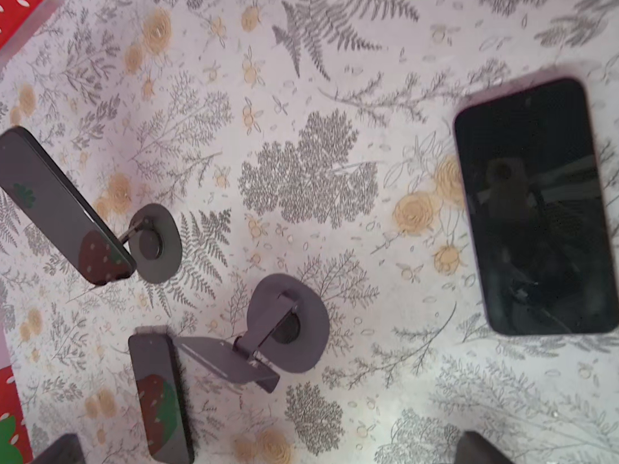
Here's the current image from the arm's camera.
far object the spot at [517, 288] vs the spot at [148, 34]:
The spot at [148, 34].
the spot at [563, 92] depth:
24.5 centimeters.
distance camera to the grey phone stand located at [286, 332]:
34.3 centimeters.
distance camera to the spot at [488, 410]:
28.7 centimeters.
the spot at [145, 123] z-depth:
40.6 centimeters.
viewer distance to the spot at [518, 238]:
26.3 centimeters.
the spot at [424, 97] depth from viewpoint:
28.7 centimeters.
